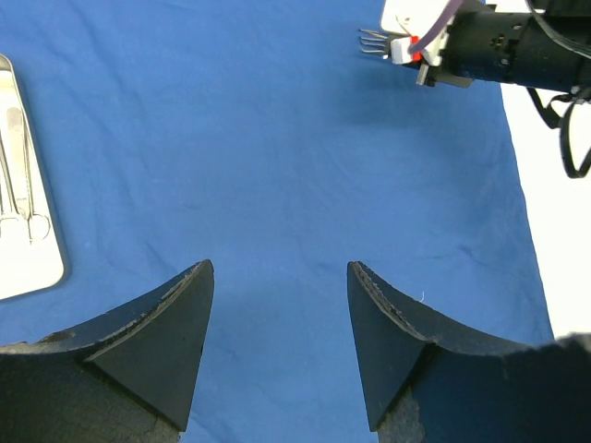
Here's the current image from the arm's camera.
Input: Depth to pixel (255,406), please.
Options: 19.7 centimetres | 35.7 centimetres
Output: 35.7 centimetres
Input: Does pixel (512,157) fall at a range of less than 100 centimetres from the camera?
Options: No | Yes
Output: Yes
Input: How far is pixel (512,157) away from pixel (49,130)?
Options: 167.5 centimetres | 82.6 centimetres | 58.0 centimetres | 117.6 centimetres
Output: 58.0 centimetres
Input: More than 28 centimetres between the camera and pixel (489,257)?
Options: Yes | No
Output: Yes
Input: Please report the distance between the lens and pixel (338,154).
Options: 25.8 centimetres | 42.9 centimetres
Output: 42.9 centimetres
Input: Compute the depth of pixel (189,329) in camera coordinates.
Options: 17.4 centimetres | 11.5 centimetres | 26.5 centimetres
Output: 11.5 centimetres
